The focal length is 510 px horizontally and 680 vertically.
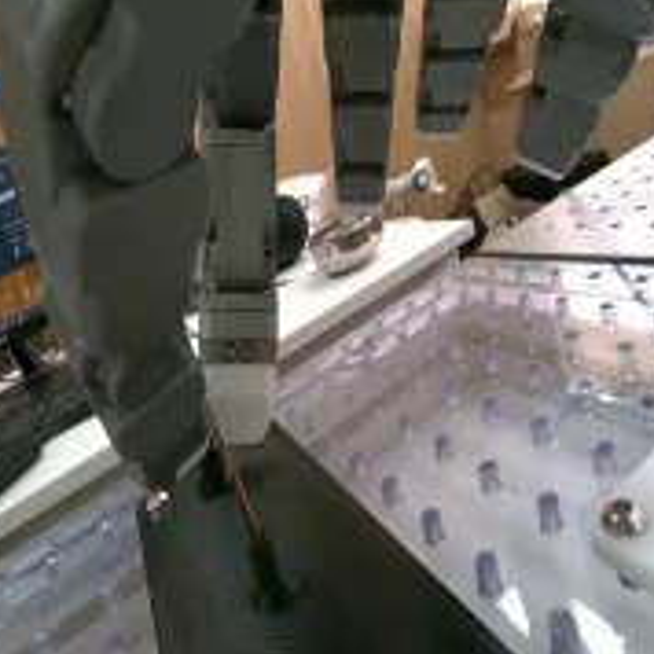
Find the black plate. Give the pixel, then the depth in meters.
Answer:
[350,582], 0.139 meters

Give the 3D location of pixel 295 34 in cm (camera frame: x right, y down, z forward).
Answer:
(-16.1, -113.6, 255.3)

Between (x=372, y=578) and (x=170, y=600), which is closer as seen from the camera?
(x=372, y=578)

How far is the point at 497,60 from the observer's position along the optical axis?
305.9cm

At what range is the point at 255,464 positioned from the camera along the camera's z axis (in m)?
0.21

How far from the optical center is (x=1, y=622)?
0.21 meters

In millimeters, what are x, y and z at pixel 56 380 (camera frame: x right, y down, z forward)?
(-432, 64, 805)

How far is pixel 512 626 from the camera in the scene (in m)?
0.12

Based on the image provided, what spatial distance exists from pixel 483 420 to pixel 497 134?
3.34 meters

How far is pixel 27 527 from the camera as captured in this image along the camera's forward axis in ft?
1.71

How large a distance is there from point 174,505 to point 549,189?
2383mm

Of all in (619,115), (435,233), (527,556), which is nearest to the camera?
(527,556)

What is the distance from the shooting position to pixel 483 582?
134mm

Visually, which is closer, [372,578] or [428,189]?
[372,578]

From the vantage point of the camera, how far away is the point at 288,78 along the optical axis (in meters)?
2.55

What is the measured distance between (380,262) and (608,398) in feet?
1.81

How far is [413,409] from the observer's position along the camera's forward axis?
0.22 m

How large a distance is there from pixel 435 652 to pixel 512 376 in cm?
11.9
